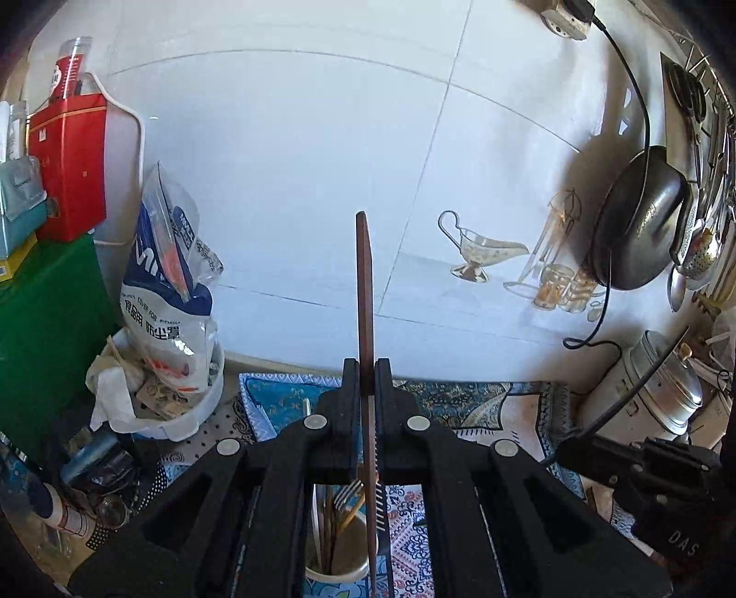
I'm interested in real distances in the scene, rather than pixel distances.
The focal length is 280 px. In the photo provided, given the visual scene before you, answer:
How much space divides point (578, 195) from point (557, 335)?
0.246m

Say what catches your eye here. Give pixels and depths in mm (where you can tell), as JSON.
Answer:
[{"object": "dark pan", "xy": [639, 229]}, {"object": "brown chopstick", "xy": [363, 285]}, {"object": "white utensil cup", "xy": [338, 558]}, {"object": "green box", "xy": [46, 331]}, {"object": "blue-and-white bag", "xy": [168, 303], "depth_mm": 220}, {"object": "rice cooker", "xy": [652, 391]}]

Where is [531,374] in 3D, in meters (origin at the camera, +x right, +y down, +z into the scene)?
(0.311, 0.149, 0.464)

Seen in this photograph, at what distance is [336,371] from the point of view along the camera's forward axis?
43.5cm

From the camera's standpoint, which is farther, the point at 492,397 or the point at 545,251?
the point at 492,397

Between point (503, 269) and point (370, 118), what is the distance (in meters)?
0.244

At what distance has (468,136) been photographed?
24.9 cm

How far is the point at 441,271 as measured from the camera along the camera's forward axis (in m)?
0.340

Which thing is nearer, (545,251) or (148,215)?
(148,215)

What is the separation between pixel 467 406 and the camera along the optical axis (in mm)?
475

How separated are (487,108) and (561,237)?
0.196 meters

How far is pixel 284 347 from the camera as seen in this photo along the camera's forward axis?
0.406 meters

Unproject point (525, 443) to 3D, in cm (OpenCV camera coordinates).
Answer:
(30.3, 28.5, 43.4)

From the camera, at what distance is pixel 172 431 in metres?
0.236

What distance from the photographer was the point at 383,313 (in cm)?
37.4

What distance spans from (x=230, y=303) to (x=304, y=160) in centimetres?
21.8

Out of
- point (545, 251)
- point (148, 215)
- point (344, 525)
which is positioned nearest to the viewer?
point (148, 215)

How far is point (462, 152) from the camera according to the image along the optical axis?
259 mm
